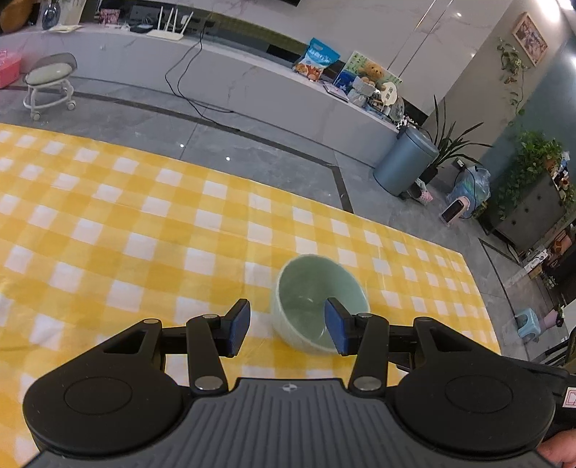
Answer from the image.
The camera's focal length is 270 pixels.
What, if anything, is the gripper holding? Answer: The gripper isn't holding anything.
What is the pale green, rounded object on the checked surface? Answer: It is a cup lying on its side.
I want to know how far the point at (484, 249) is from the grey bin at (405, 161). Answer: ~1.310 m
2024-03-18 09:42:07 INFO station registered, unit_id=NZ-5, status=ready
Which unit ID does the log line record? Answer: The log line records the unit ID NZ-5.
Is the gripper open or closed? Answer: The gripper is open.
